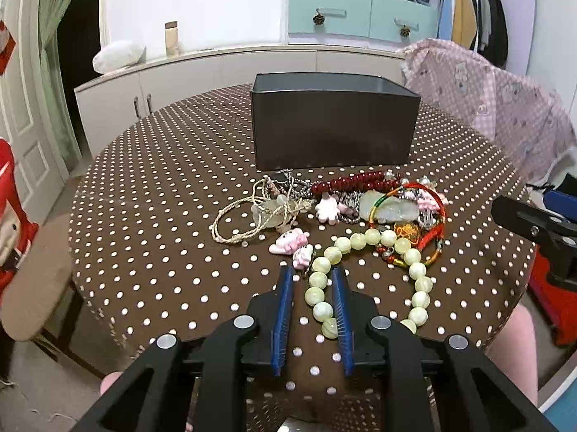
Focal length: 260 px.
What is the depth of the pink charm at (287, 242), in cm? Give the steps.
Physical size ≈ 2.2 cm
Edges: (272, 253), (303, 233)
Size in the image = √((303 - 272)² + (253 - 233)²) = 37 px
Distance = focal length × physical size / size in the image = 260 × 2.2 / 37 = 15.5 cm
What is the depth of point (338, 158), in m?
0.215
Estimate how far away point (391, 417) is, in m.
0.039
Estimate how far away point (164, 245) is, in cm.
14.1
